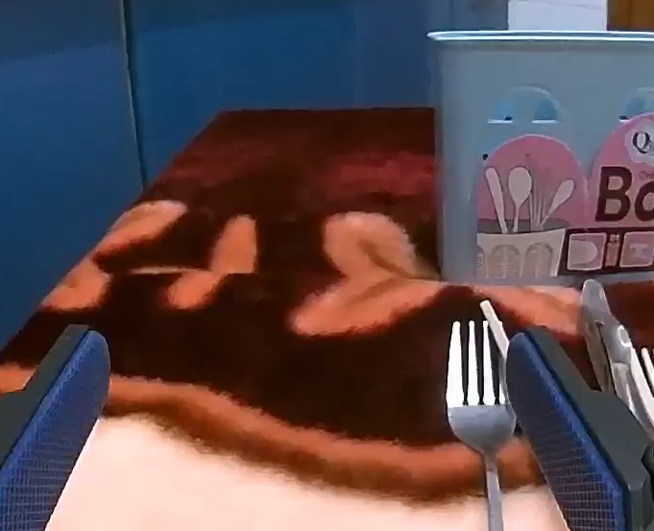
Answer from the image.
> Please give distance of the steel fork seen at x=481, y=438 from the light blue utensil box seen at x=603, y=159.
0.138 m.
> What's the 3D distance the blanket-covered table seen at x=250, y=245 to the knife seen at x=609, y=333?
0.197 m.
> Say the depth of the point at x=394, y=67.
1.109 m.
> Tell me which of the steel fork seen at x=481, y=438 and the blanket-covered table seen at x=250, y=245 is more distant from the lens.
The blanket-covered table.
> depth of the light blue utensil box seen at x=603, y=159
0.243 m.
